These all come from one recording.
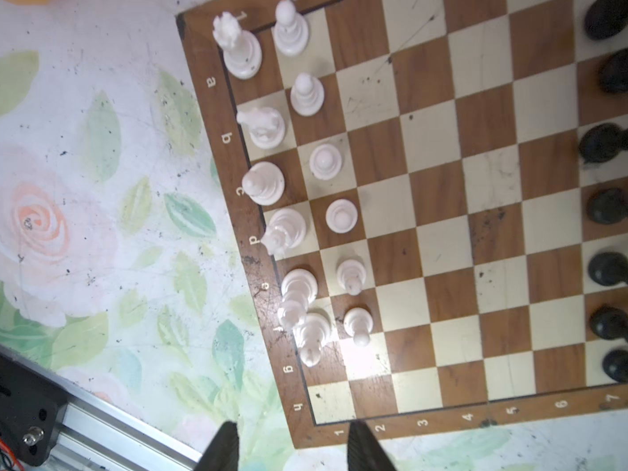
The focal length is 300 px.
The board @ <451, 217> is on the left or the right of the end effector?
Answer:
Right
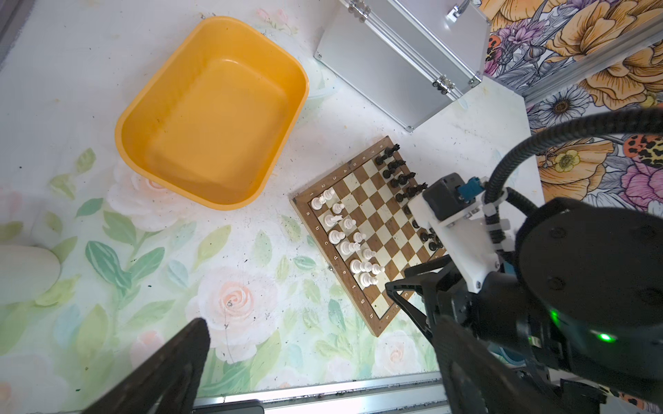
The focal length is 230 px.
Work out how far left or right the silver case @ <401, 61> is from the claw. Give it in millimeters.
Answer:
Right by 137 millimetres
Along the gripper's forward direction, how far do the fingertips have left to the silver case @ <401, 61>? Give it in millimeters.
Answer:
383 millimetres
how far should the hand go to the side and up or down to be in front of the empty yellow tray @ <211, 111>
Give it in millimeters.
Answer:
Left by 162 millimetres; up by 41 millimetres
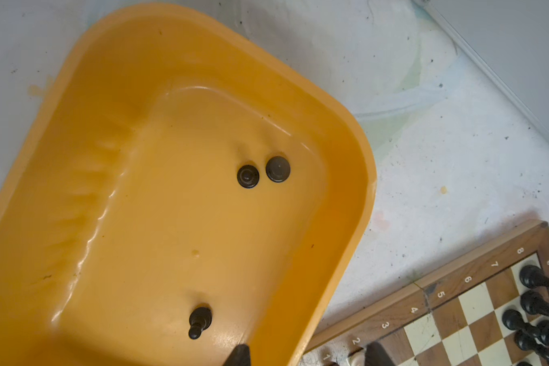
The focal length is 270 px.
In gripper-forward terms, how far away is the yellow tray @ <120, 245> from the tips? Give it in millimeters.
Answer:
101 millimetres
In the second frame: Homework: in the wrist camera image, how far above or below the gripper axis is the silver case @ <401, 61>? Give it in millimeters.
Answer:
Up by 107 millimetres
